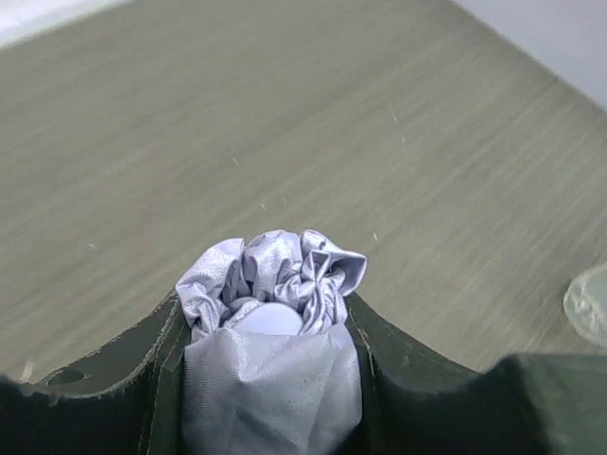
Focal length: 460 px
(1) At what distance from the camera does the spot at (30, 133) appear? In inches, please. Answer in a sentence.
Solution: Looking through the camera, the spot at (30, 133) is about 16.8 in away.
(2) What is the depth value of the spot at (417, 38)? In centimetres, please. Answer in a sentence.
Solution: In camera coordinates, the spot at (417, 38) has a depth of 60.3 cm.
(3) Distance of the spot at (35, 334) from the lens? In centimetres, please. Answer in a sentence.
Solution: Along the camera's viewing axis, the spot at (35, 334) is 33.6 cm out.
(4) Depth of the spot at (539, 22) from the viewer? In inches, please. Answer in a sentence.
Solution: The distance between the lens and the spot at (539, 22) is 24.4 in.
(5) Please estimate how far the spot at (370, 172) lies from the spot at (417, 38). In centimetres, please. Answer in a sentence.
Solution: Going straight from the spot at (370, 172) to the spot at (417, 38) covers 24.0 cm.
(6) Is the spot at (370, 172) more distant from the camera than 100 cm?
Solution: no
